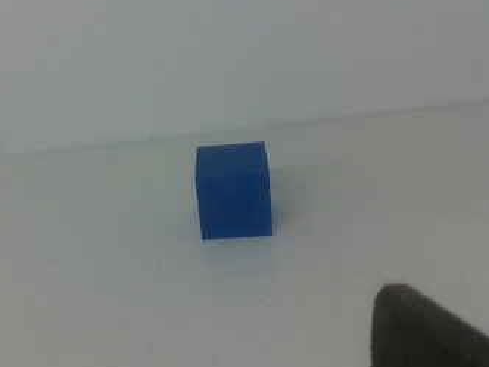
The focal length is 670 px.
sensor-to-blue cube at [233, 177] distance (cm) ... 44.8
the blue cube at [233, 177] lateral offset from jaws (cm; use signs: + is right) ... 5.1
